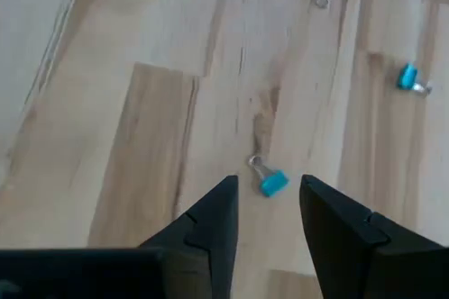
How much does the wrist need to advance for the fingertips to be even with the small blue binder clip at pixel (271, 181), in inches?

2.2 inches.

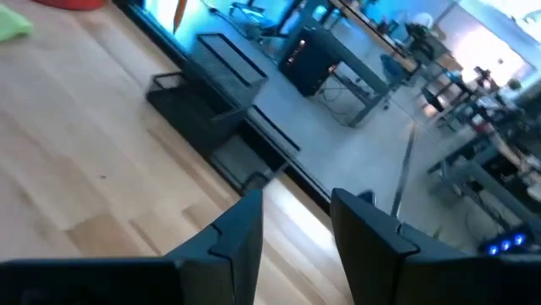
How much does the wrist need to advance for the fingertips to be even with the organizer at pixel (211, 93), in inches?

12.1 inches.

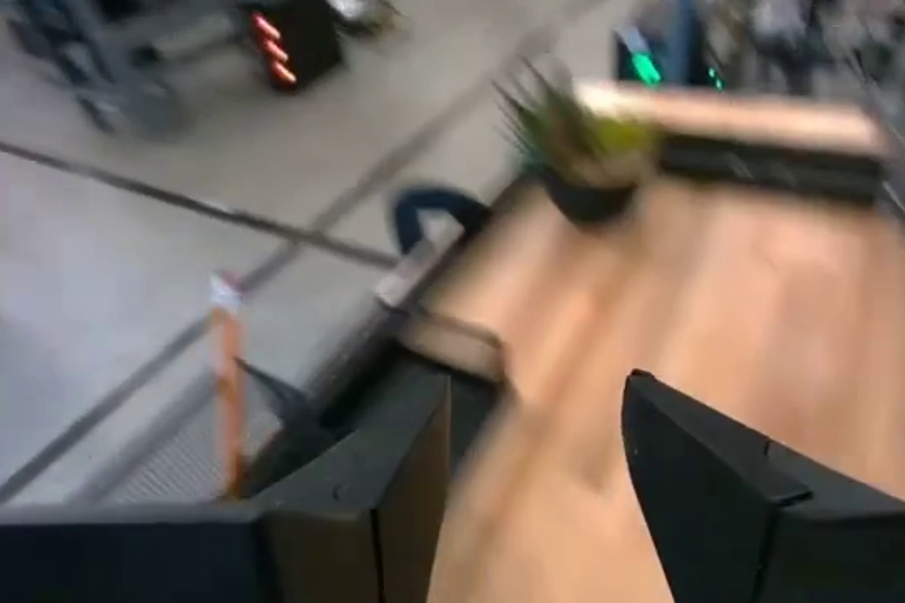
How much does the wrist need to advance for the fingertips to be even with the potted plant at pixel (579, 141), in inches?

14.7 inches.

